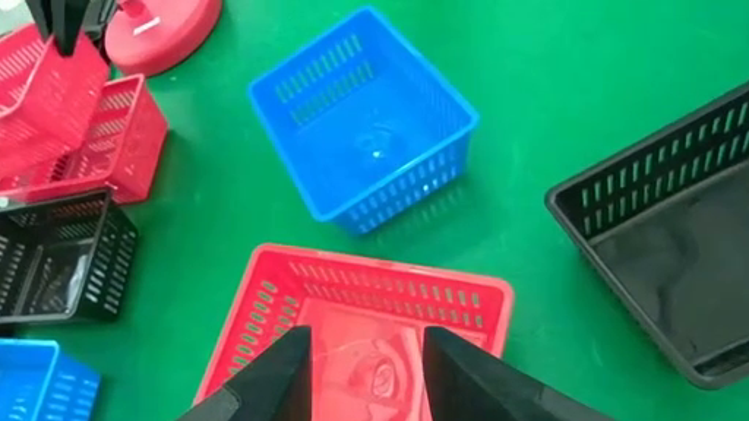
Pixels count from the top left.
Which side edge of the frame is the black basket at 675,214 closest to: right or left?

right

The black basket at 675,214 would end up on which side, right or left, if the picture were turned through 360°?

right

